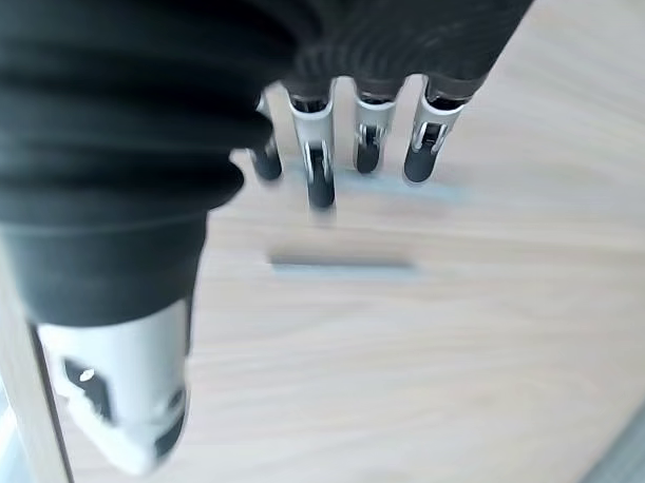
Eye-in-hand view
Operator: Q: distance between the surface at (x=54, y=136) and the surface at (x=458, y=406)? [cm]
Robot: 42
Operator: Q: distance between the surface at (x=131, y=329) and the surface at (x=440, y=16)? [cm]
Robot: 8
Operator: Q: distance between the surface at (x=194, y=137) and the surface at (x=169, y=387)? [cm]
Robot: 4
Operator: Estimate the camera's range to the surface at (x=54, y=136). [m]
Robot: 0.04
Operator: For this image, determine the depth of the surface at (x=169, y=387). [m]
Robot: 0.06
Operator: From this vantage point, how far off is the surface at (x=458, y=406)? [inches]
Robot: 14
